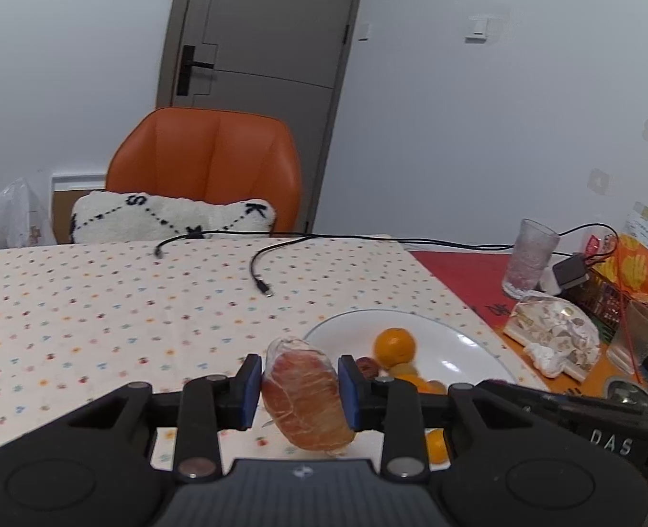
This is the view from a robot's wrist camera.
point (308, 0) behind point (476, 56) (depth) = 0.44 m
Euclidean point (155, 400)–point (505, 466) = 0.09 m
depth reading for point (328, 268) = 0.50 m
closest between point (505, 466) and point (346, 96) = Point (505, 466)
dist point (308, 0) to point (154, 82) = 0.83 m
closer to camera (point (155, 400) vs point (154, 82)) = Point (155, 400)
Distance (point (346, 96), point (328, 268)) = 1.42 m
